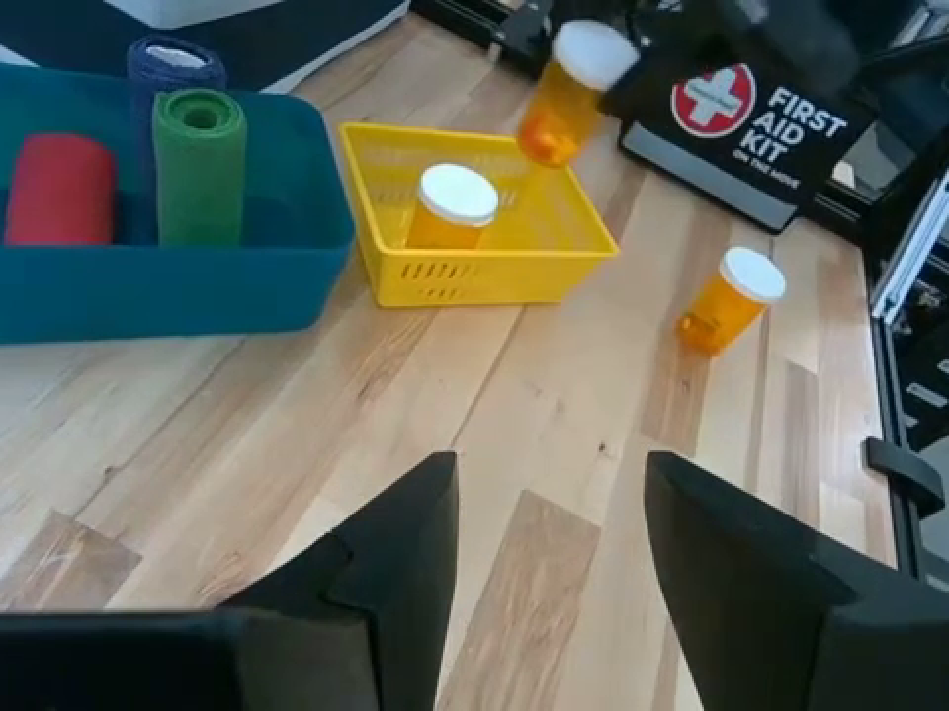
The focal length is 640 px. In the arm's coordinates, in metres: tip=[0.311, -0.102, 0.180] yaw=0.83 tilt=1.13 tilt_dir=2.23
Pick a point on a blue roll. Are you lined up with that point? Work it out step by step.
Blue roll: pixel (178, 64)
Where the gripper would land if lowered vertically: below the picture
Error right in the picture ~ -0.138 m
Error up in the picture ~ 0.230 m
Picture right, in the arm's axes = (cos(yaw), sin(yaw)) = (cos(0.83), sin(0.83)) = (0.675, 0.738)
Picture up, in the arm's axes = (-sin(yaw), cos(yaw)) = (-0.738, 0.675)
Move = error right * picture right + error up * picture up = -0.138 * (0.675, 0.738) + 0.230 * (-0.738, 0.675) = (-0.263, 0.053) m
Target = tip + move = (0.311, -0.102) + (-0.263, 0.053) = (0.048, -0.049) m
Distance to move = sqrt((-0.263)**2 + 0.053**2) = 0.268 m
Lined up (within 0.02 m)? 0.268 >= 0.02, so no
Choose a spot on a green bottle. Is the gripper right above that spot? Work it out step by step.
Green bottle: pixel (196, 145)
Where the gripper would land if lowered vertically: below the picture
Error right in the picture ~ -0.114 m
Error up in the picture ~ 0.180 m
Picture right, in the arm's axes = (cos(yaw), sin(yaw)) = (cos(0.83), sin(0.83)) = (0.675, 0.738)
Picture up, in the arm's axes = (-sin(yaw), cos(yaw)) = (-0.738, 0.675)
Move = error right * picture right + error up * picture up = -0.114 * (0.675, 0.738) + 0.180 * (-0.738, 0.675) = (-0.210, 0.037) m
Target = tip + move = (0.311, -0.102) + (-0.210, 0.037) = (0.101, -0.065) m
Distance to move = sqrt((-0.210)**2 + 0.037**2) = 0.213 m
Lined up (within 0.02 m)? 0.213 >= 0.02, so no
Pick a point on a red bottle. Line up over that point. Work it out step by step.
Red bottle: pixel (60, 188)
Where the gripper would land if lowered vertically: below the picture
Error right in the picture ~ -0.185 m
Error up in the picture ~ 0.206 m
Picture right, in the arm's axes = (cos(yaw), sin(yaw)) = (cos(0.83), sin(0.83)) = (0.675, 0.738)
Picture up, in the arm's axes = (-sin(yaw), cos(yaw)) = (-0.738, 0.675)
Move = error right * picture right + error up * picture up = -0.185 * (0.675, 0.738) + 0.206 * (-0.738, 0.675) = (-0.277, 0.003) m
Target = tip + move = (0.311, -0.102) + (-0.277, 0.003) = (0.034, -0.099) m
Distance to move = sqrt((-0.277)**2 + 0.003**2) = 0.277 m
Lined up before moving (within 0.02 m)? 0.277 >= 0.02, so no
